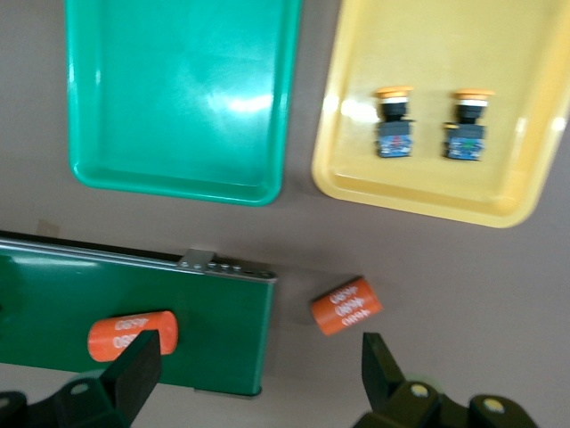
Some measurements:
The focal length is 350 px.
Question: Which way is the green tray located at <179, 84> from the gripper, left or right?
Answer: Left.

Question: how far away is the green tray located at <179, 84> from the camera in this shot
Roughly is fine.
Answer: 0.41 m.

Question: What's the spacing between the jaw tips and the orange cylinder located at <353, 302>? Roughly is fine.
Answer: 0.28 m.

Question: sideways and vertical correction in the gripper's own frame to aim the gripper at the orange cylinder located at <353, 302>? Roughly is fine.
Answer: Right 0.09 m / down 0.08 m.

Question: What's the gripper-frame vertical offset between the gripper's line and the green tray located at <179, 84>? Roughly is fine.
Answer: Up 0.19 m.

